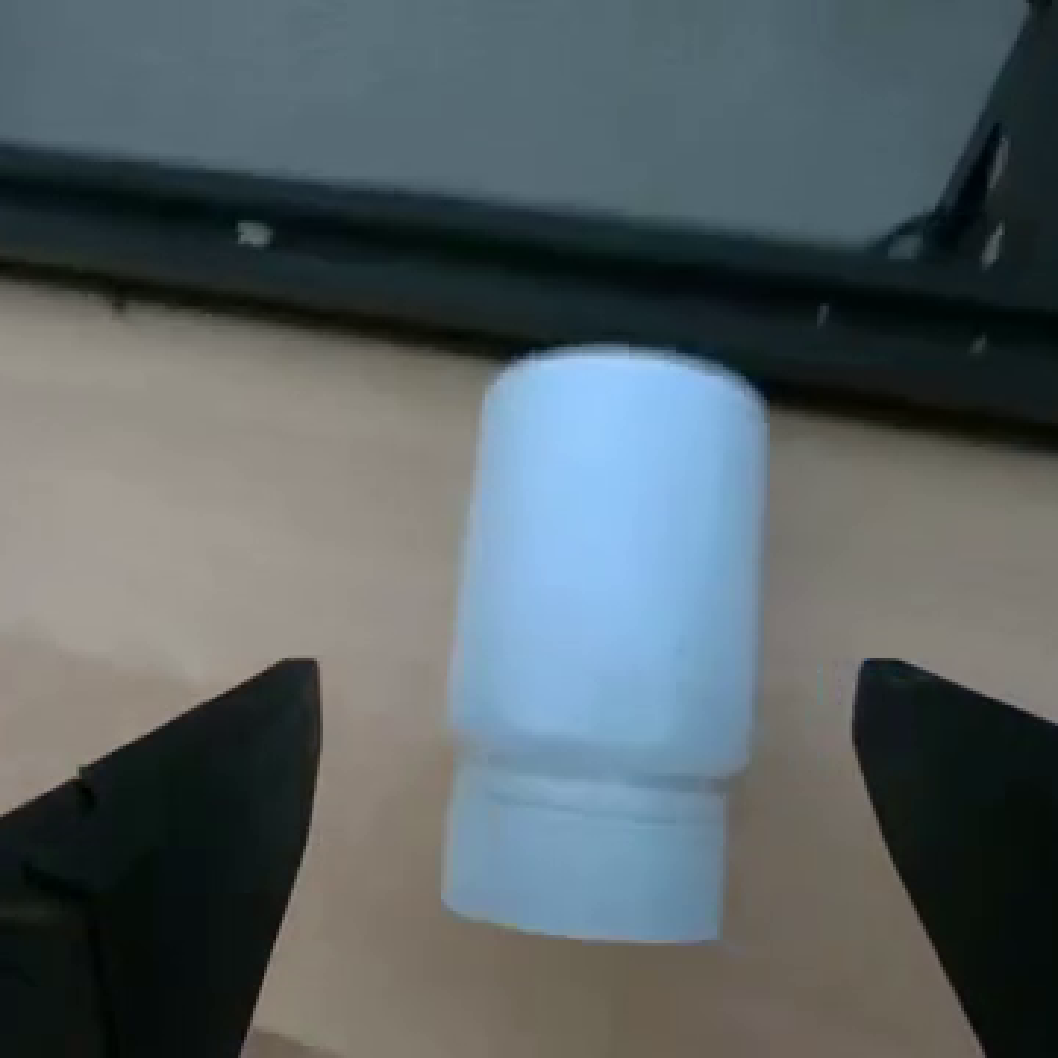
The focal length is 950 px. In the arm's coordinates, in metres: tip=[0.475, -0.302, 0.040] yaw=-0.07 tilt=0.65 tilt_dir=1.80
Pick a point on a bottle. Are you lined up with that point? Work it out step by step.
Bottle: at (609, 615)
Where the gripper would land if lowered straight down: (595, 705)
Offset right in the image ≈ 0.002 m
Offset up in the image ≈ 0.011 m
Image right, in the arm's axes = (cos(yaw), sin(yaw)) = (cos(-0.07), sin(-0.07)) = (0.998, -0.070)
Image up, in the arm's axes = (-sin(yaw), cos(yaw)) = (0.070, 0.998)
Move = offset right × image right + offset up × image up = 0.002 × (0.998, -0.070) + 0.011 × (0.070, 0.998) = (0.003, 0.011) m
New position = tip + move = (0.475, -0.302) + (0.003, 0.011) = (0.478, -0.291) m
Distance to move = √(0.003² + 0.011²) = 0.011 m
Lined up (within 0.02 m)? 0.011 < 0.02, so yes
